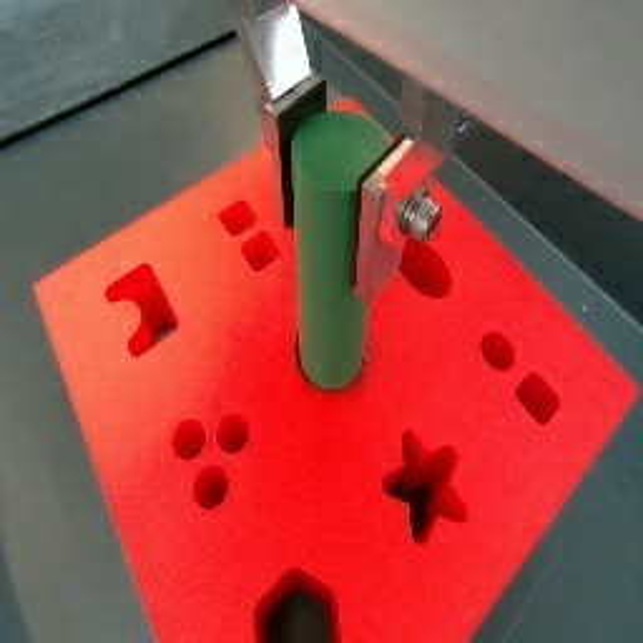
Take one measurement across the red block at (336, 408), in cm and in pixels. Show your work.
Actual span ≈ 23.2 cm
Edges: (120, 534), (544, 289)
Span in pixels = √((544 − 120)² + (534 − 289)²) = 490 px
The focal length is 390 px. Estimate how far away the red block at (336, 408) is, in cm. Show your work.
Depth = focal length × actual span ÷ span in pixels = 390 × 23.2 ÷ 490 = 18.5 cm
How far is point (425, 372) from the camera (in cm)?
19.6
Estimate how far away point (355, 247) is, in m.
0.132
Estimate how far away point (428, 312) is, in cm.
21.1
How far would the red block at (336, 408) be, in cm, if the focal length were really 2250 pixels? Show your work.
Depth = focal length × actual span ÷ span in pixels = 2250 × 23.2 ÷ 490 = 106.5 cm
